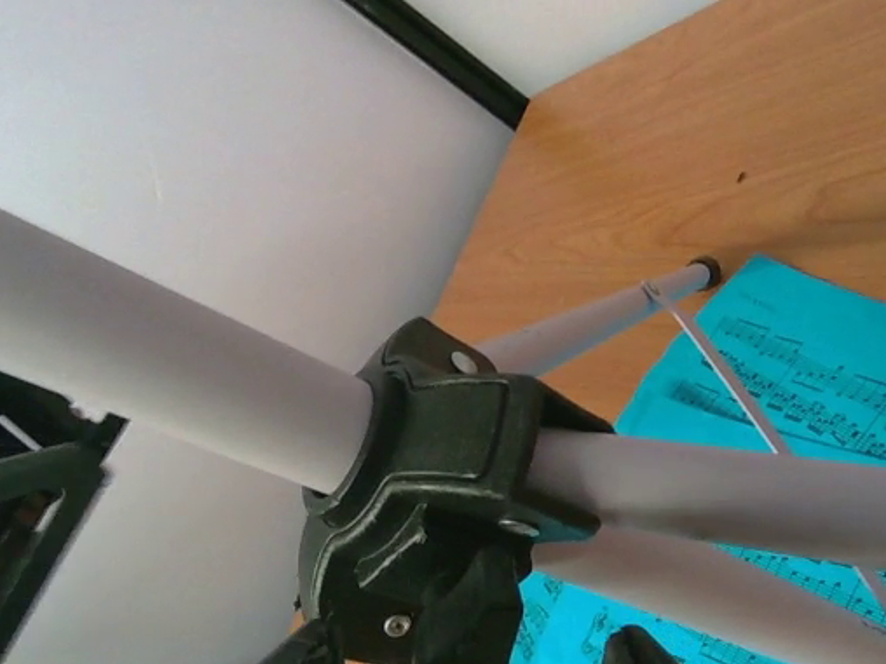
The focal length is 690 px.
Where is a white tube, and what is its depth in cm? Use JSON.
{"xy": [11, 297], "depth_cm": 7.9}
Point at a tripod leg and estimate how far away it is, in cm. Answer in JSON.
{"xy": [613, 312], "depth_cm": 24.7}
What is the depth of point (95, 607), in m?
0.691
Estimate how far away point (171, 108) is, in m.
0.660
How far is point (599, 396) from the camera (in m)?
0.440
